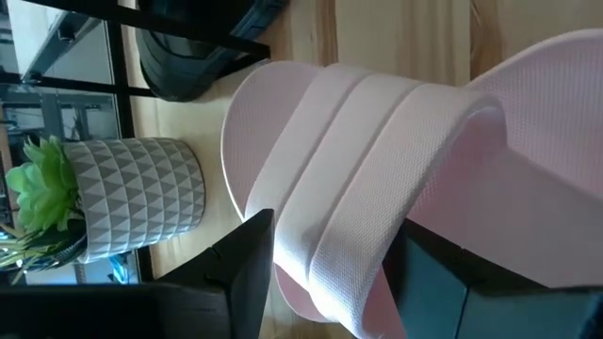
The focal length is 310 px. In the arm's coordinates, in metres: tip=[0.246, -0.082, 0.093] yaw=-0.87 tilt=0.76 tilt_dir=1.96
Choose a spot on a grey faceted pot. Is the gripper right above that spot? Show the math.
Grey faceted pot: at (138, 175)
Where the gripper would land: (331, 225)
Offset right in the image ≈ -0.265 m
Offset up in the image ≈ -0.010 m, after correcting for the viewing angle (in raw pixels, the point is above the landing spot)
Image right, in the arm's axes = (cos(yaw), sin(yaw)) = (cos(-0.87), sin(-0.87)) = (0.645, -0.764)
Image up, in the arm's axes = (-sin(yaw), cos(yaw)) = (0.764, 0.645)
Move = offset right * image right + offset up * image up = -0.265 * (0.645, -0.764) + (-0.010) * (0.764, 0.645) = (-0.179, 0.196) m
Target = tip + move = (0.246, -0.082) + (-0.179, 0.196) = (0.067, 0.114) m
Length of the move = sqrt((-0.179)^2 + 0.196^2) = 0.265 m
Lined up (within 0.02 m)? 0.265 >= 0.02, so no
